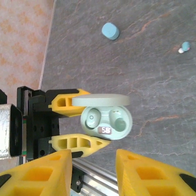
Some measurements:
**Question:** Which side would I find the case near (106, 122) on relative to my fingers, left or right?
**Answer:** right

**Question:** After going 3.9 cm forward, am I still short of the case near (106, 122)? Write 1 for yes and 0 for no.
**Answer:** 1

